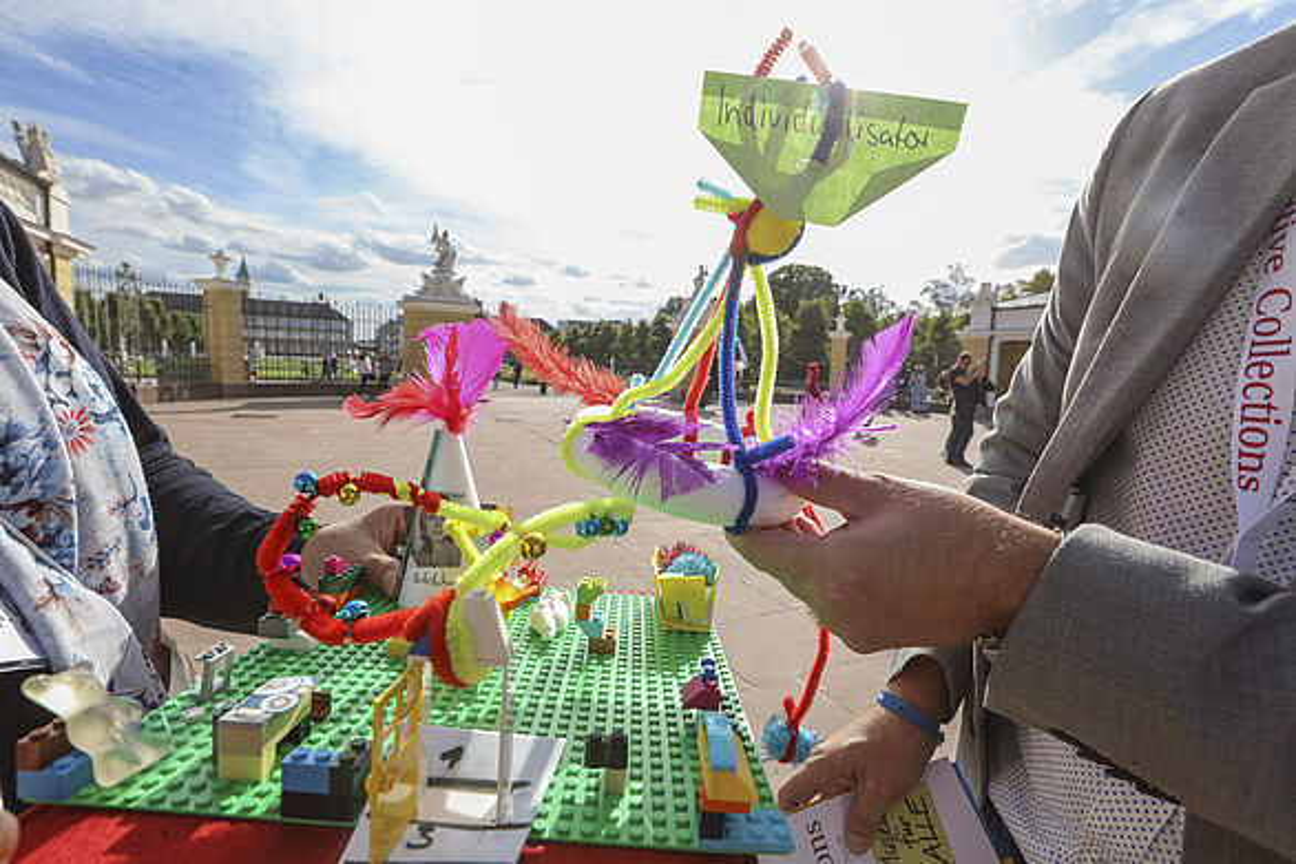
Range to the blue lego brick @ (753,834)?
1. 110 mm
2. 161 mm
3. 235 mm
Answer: 3
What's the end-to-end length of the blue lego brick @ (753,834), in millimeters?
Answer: 31 mm
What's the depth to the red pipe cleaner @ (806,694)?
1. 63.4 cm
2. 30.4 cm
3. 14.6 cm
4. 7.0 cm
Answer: 2
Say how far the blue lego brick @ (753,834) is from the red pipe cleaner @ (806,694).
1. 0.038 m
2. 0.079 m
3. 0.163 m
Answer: 2
